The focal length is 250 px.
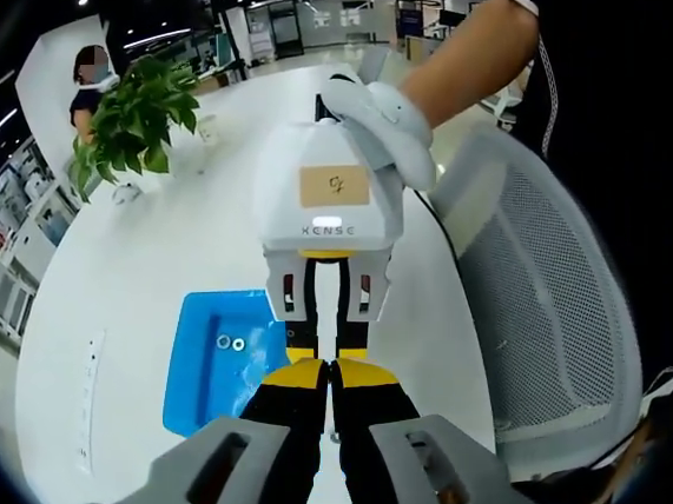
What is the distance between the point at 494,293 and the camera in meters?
0.289

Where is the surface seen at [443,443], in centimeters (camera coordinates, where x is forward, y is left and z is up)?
(4.5, -2.7, -4.8)

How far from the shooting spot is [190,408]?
0.205m

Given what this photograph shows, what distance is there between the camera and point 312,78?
101.8cm

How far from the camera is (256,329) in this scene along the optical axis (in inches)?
10.93

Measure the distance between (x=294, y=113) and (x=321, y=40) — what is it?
596.7 centimetres

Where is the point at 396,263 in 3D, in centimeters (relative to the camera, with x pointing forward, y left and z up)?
(32.1, -7.9, -1.5)

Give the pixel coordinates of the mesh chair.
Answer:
[535,283]

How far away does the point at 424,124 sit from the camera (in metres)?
0.087

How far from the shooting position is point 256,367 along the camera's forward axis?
0.815 feet

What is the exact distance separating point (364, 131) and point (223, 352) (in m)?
0.281

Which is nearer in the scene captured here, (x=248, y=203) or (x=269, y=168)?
(x=269, y=168)

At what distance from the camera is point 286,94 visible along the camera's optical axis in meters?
0.855

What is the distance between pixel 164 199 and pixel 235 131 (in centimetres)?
32.5

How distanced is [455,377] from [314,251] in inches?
9.00

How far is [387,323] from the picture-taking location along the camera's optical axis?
27.3 centimetres

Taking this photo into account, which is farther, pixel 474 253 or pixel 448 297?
pixel 474 253

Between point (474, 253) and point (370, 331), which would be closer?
point (370, 331)
